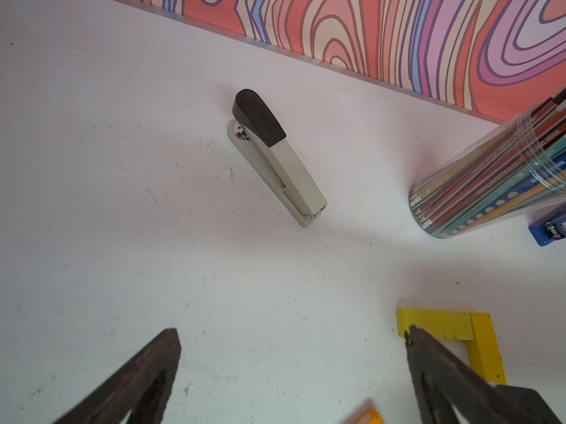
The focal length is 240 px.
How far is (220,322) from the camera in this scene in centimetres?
22.3

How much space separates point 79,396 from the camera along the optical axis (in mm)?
187

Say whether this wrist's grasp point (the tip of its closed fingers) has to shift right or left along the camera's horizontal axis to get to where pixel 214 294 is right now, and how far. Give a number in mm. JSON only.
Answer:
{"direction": "left", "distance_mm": 68}

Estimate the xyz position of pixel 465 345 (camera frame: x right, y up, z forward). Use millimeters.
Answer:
(211, -144, 268)

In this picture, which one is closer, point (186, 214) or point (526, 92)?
point (186, 214)

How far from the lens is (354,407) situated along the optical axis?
0.733ft

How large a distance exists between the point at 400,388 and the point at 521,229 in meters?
0.31

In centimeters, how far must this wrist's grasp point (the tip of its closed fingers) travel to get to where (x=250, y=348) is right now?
14.7

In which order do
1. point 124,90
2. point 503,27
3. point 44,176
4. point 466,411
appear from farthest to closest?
1. point 503,27
2. point 124,90
3. point 44,176
4. point 466,411

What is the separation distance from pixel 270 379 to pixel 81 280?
184 millimetres

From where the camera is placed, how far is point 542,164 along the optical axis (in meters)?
0.18

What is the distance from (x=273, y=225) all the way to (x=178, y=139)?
0.14m

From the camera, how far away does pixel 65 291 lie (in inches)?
8.14

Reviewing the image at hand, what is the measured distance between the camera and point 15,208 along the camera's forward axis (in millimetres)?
218

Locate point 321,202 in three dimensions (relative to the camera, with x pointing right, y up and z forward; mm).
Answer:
(41, 10, 250)

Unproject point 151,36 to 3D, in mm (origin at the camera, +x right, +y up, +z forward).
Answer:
(-171, 216, 314)

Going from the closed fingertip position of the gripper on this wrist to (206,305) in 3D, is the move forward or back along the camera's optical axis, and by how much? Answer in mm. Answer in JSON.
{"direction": "forward", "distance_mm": 130}

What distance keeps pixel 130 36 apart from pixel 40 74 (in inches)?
4.21

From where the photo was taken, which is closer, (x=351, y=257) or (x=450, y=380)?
(x=450, y=380)

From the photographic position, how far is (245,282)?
23.9 cm

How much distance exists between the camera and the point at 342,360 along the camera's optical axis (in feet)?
0.77

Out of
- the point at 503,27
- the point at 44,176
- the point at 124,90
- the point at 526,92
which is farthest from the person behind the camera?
the point at 526,92

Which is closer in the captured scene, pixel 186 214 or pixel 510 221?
pixel 186 214

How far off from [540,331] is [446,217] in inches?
7.81

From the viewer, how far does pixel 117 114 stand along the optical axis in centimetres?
26.9

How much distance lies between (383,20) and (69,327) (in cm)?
49.3

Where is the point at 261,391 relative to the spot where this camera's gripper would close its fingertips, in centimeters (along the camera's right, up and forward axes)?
(-2.2, -9.9, 11.7)
